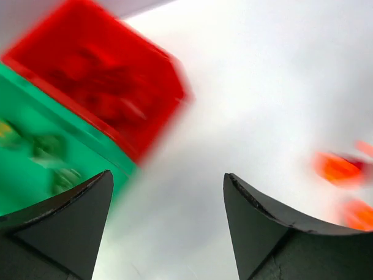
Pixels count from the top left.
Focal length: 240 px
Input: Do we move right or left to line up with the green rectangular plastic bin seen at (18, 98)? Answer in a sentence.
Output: The green rectangular plastic bin seen at (18, 98) is positioned to the gripper's left.
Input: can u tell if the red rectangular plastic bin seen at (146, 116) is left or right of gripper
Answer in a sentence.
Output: To grasp the red rectangular plastic bin seen at (146, 116), the jaws have to slide left.
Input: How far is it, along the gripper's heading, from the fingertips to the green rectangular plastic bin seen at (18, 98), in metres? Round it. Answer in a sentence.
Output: Along the tool axis, the green rectangular plastic bin seen at (18, 98) sits beyond the tool tip by 0.14 metres.
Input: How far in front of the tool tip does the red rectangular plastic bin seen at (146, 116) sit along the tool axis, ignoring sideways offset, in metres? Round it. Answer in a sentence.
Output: In the pointing direction, the distance still to close between the jaws and the red rectangular plastic bin seen at (146, 116) is 0.15 metres.
